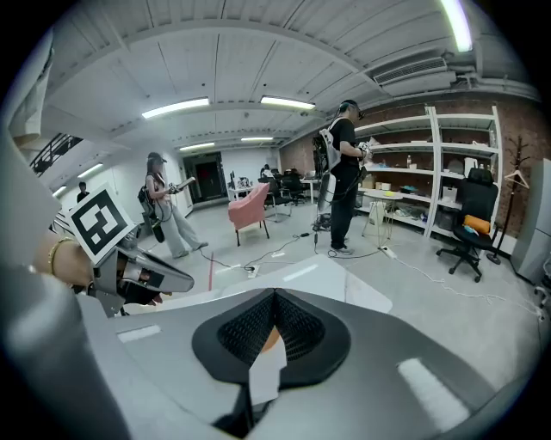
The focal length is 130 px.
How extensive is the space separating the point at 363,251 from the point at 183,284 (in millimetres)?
1751

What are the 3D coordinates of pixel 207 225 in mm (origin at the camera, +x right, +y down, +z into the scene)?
(-1718, 52, 3099)

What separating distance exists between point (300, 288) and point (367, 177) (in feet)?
8.92

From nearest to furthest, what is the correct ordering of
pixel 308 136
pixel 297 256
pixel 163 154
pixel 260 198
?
pixel 297 256 → pixel 260 198 → pixel 163 154 → pixel 308 136

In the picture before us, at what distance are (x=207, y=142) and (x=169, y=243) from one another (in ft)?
13.96

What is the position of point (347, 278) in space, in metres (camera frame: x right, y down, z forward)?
(0.356, 0.271, 0.572)

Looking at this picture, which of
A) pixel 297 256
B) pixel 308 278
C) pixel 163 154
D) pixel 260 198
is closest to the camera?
pixel 308 278

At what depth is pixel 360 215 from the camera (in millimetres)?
2541

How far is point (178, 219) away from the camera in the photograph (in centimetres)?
169.9

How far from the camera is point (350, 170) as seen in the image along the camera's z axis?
1.13 meters

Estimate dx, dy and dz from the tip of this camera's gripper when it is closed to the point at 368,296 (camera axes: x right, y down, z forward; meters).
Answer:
(0.402, 0.261, 0.337)

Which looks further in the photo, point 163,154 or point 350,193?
point 163,154

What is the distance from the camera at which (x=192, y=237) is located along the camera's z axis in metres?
1.89

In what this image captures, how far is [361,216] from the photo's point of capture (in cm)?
245.6

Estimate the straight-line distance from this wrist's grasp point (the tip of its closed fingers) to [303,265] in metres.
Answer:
0.66

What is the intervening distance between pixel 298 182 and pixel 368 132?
8.233 feet

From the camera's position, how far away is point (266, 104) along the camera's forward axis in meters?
2.51

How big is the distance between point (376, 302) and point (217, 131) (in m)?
5.46

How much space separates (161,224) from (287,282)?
6.328 ft

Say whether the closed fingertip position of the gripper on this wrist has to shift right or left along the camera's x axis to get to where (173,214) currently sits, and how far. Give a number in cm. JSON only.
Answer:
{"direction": "left", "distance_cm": 148.6}

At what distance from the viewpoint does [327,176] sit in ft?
4.12

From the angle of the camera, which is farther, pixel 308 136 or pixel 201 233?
pixel 308 136

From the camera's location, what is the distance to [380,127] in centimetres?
173.1

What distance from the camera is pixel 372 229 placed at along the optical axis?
187.5cm

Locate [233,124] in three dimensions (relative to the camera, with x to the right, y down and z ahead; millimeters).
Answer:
(-1350, -3224, 3507)

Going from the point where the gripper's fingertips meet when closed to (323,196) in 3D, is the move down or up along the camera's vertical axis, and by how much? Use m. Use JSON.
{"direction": "up", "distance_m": 0.346}

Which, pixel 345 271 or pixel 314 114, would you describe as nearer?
pixel 345 271
